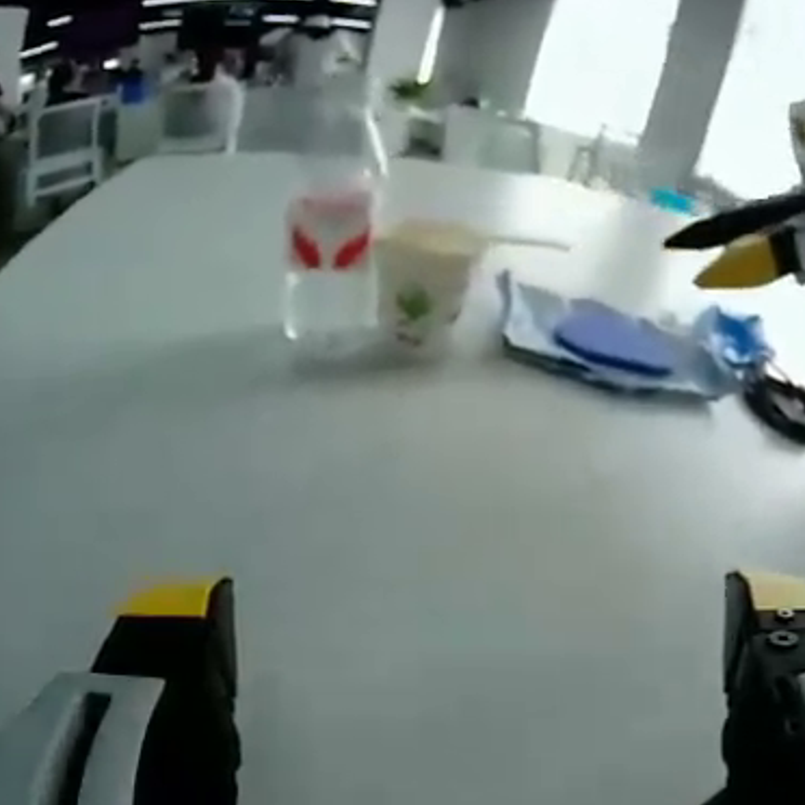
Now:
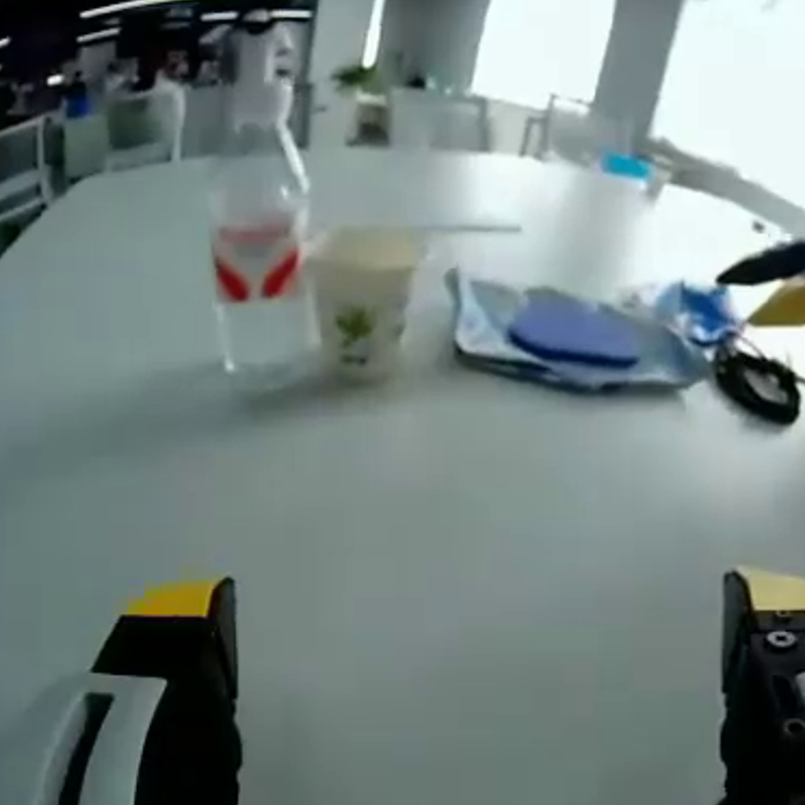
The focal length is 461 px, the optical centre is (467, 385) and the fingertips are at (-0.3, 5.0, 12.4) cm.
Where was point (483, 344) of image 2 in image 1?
[529, 340]
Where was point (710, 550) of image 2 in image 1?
[723, 557]
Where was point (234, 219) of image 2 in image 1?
[316, 192]
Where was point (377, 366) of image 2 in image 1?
[429, 348]
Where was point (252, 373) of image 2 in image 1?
[311, 340]
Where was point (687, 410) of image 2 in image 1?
[714, 420]
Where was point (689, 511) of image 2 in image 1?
[710, 512]
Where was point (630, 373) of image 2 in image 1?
[664, 381]
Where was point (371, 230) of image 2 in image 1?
[433, 222]
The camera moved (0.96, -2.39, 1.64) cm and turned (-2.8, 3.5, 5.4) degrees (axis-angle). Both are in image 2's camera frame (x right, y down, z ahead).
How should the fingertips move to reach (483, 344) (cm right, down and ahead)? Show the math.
Match in image 1: (529, 340)
Lens distortion: small
Without the rotation = (529, 340) rotated by (2.8, -3.5, -5.4) degrees = (495, 313)
Disparity in y = 313 - 344 = -31 px
Pixels from centre = 313 - 385 = -72 px
Depth = (focal length * move down - pixels from centre * move ahead) / disparity = (461 * (-2.39) - (-72) * 1.64) / (-31) = (-1101.79 - (-118.08)) / (-31) = -983.71 / (-31) = 31.7 cm
Right of the camera = (x - centre x) * depth / focal length = (483 - 467) * 31.7 / 461 = 1.1 cm
Down from the camera = (y - centre y) * depth / focal length = (344 - 385) * 31.7 / 461 = -2.8 cm
Offset = (right, down, depth) - fingertips = (1.1, -2.8, 31.7) - (-0.3, 5.0, 12.4) = (1.4, -7.8, 19.3) cm
Would the fingertips close on that exact spot? no
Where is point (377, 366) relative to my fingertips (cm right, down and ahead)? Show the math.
Match in image 1: (429, 348)
Lens distortion: small
Without the rotation = (429, 348) rotated by (2.8, -3.5, -5.4) degrees = (396, 330)
Disparity in y = 330 - 366 = -36 px
Pixels from centre = 330 - 385 = -55 px
Depth = (focal length * move down - pixels from centre * move ahead) / disparity = (461 * (-2.39) - (-55) * 1.64) / (-36) = (-1101.79 - (-90.2)) / (-36) = -1011.59 / (-36) = 28.1 cm
Right of the camera = (x - centre x) * depth / focal length = (377 - 467) * 28.1 / 461 = -5.5 cm
Down from the camera = (y - centre y) * depth / focal length = (366 - 385) * 28.1 / 461 = -1.2 cm
Offset = (right, down, depth) - fingertips = (-5.5, -1.2, 28.1) - (-0.3, 5.0, 12.4) = (-5.2, -6.2, 15.7) cm
Would the fingertips close on that exact spot? no
